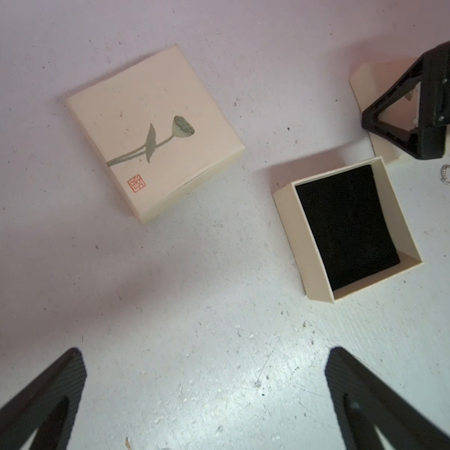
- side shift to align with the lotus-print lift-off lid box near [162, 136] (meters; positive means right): -0.028
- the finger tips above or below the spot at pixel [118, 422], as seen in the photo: above
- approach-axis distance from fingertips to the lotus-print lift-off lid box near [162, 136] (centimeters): 11.0
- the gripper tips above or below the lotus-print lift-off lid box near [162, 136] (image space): below
